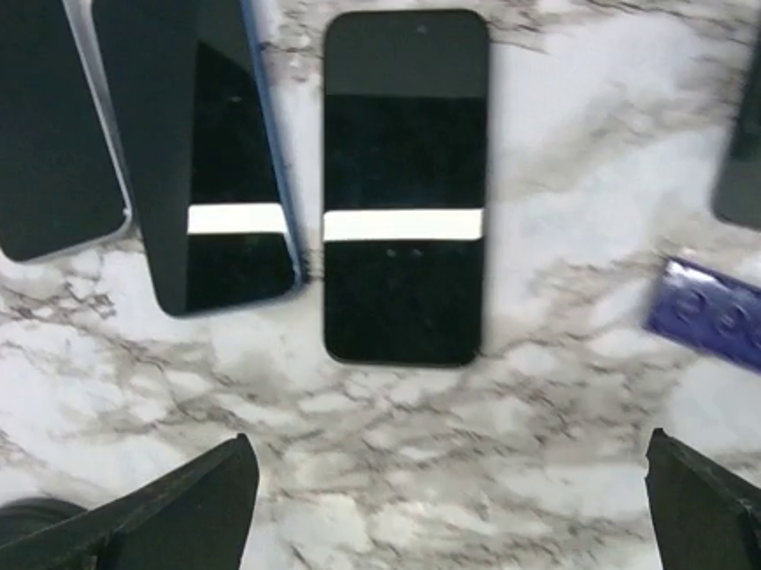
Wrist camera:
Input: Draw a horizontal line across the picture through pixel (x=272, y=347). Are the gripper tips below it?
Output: yes
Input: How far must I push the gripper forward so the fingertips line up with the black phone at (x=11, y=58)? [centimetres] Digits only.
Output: 22.2
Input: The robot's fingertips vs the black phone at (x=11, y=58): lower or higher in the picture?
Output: lower
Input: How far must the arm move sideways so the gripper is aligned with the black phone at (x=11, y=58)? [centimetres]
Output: left by 20.2
